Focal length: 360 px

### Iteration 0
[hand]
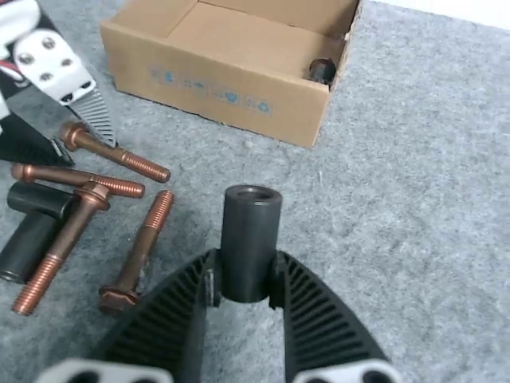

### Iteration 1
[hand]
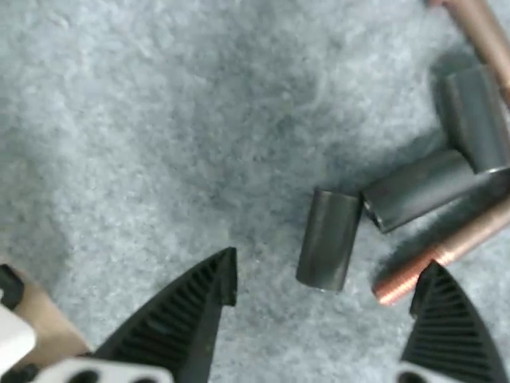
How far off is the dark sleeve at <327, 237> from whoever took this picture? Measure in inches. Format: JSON {"value_in": 4.8}

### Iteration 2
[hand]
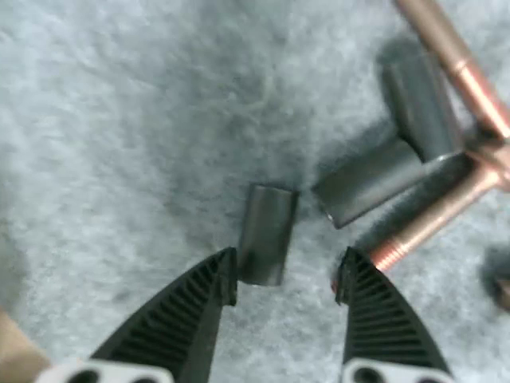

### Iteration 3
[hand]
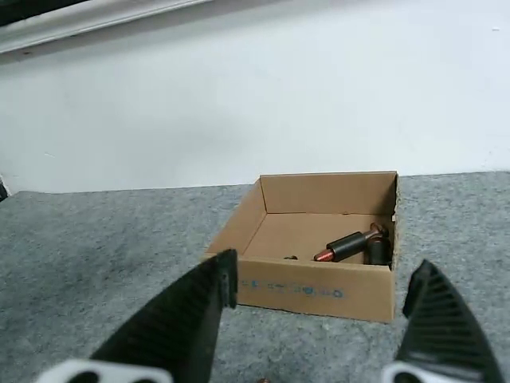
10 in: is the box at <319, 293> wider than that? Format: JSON {"value": false}
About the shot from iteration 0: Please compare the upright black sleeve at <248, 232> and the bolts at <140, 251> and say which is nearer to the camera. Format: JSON {"value": "upright black sleeve"}
